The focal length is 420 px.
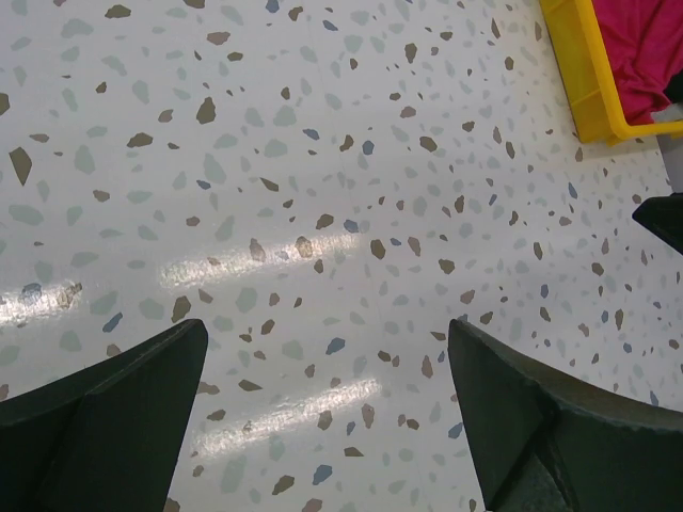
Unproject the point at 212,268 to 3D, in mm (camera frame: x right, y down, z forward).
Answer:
(-106, 7, 326)

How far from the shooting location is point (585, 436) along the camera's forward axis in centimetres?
6.5

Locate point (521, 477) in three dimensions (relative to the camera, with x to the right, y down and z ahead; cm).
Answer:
(3.7, 4.7, 8.9)

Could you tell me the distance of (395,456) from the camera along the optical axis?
0.36m

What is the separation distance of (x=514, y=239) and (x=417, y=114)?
0.17 metres

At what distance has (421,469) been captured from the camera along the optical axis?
36.9 cm

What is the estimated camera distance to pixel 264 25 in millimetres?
376

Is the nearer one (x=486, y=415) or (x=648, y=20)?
(x=486, y=415)

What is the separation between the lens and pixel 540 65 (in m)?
0.52

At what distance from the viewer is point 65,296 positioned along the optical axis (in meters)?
0.28

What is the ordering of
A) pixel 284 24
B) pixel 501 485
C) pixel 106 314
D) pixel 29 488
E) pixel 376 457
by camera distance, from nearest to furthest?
pixel 29 488, pixel 501 485, pixel 106 314, pixel 376 457, pixel 284 24

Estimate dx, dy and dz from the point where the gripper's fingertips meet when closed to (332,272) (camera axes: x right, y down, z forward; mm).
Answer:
(-6, -13, 217)

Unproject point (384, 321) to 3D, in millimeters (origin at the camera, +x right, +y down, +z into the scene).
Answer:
(33, 56, 377)

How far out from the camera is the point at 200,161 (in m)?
0.33

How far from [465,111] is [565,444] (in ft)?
1.45

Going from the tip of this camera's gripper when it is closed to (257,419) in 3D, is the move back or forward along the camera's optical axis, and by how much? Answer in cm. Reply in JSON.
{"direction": "forward", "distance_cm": 17.3}

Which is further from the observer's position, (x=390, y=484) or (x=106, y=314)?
(x=390, y=484)

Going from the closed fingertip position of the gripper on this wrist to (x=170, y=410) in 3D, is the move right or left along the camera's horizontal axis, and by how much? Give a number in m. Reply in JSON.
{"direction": "left", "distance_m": 0.042}

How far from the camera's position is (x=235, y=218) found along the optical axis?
13.33 inches

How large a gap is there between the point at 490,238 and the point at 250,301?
0.26 meters

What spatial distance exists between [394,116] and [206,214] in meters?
0.21

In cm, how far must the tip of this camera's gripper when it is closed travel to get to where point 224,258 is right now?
20.5

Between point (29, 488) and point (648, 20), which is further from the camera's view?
point (648, 20)

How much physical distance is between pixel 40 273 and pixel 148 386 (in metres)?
0.24

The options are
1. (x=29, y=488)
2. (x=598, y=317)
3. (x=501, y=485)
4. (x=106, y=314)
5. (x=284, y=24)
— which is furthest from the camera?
(x=598, y=317)

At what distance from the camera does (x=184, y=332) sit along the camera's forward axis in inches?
5.05

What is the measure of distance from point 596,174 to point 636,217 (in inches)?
13.62
